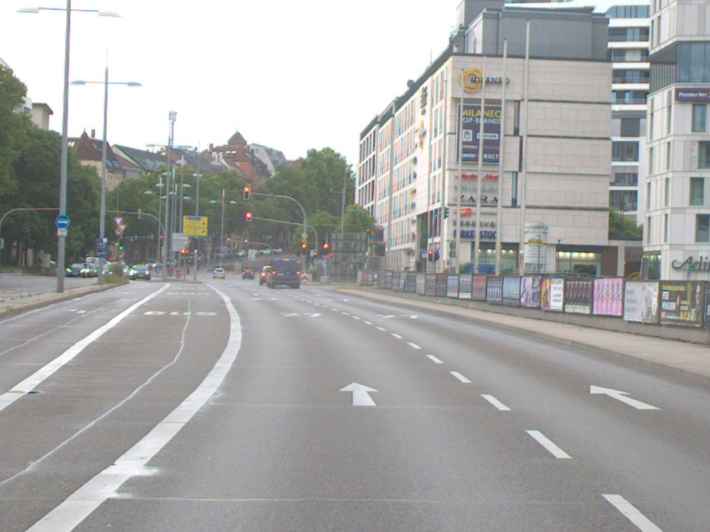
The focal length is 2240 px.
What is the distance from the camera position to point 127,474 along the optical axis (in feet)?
56.5

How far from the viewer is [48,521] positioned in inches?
541

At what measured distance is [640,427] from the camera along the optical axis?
22767 millimetres

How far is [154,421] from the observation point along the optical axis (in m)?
22.9

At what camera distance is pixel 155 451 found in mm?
19228

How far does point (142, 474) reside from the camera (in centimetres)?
1721

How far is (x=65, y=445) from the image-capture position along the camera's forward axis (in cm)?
1982

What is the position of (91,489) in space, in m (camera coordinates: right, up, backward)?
(-1.86, -1.57, -15.86)

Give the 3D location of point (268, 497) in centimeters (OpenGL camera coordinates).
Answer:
(-60, -159, -1549)

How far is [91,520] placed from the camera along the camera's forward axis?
13.8 meters

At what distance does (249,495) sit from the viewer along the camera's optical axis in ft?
51.0
